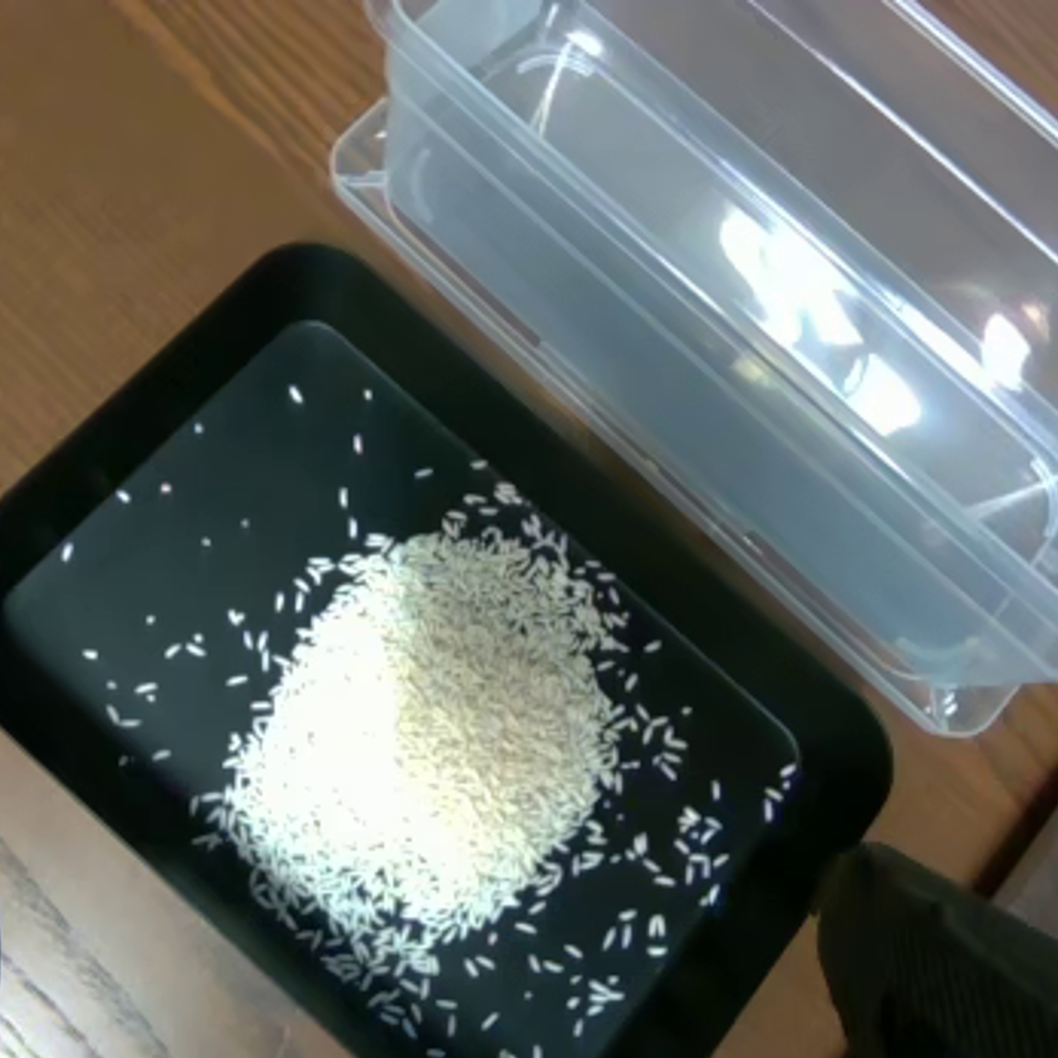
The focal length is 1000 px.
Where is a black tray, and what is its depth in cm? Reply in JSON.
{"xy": [309, 330], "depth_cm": 36.6}
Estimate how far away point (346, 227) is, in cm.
38.3
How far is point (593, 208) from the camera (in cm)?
28.1
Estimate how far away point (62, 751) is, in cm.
32.3
